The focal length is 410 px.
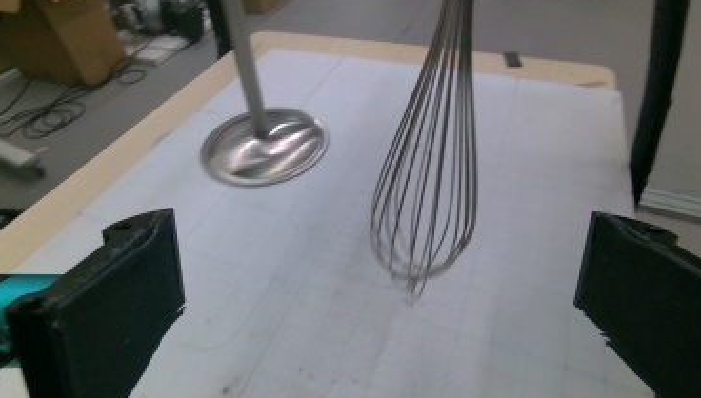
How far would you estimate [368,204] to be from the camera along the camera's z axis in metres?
0.404

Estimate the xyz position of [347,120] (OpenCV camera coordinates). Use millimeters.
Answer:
(-4, -96, 510)

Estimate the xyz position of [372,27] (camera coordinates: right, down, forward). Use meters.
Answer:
(0.111, -0.883, 2.141)

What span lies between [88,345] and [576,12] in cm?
271.9

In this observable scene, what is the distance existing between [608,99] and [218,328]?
513 millimetres

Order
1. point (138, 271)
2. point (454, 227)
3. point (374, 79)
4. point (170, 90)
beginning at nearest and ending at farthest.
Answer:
point (138, 271)
point (454, 227)
point (374, 79)
point (170, 90)

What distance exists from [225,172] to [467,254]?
0.262m

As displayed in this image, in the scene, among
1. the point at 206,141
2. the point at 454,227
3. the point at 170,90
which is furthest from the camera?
the point at 170,90

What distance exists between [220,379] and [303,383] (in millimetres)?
60

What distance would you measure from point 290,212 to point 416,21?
2.045 meters

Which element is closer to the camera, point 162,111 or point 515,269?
point 515,269

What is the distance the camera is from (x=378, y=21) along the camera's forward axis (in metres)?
2.190

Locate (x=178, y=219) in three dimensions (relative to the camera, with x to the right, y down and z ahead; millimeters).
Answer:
(-170, 21, 402)

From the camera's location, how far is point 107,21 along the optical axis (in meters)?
1.947

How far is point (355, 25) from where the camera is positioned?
2.182 m

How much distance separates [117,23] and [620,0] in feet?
8.969

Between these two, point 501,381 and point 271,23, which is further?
point 271,23

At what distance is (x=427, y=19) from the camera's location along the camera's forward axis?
2.179m

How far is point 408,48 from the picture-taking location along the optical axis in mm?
672

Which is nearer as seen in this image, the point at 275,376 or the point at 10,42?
the point at 275,376

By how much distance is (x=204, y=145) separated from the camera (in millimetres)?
483

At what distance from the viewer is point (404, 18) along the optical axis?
2211 millimetres

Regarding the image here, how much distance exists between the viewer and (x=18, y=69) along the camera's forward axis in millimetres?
2109
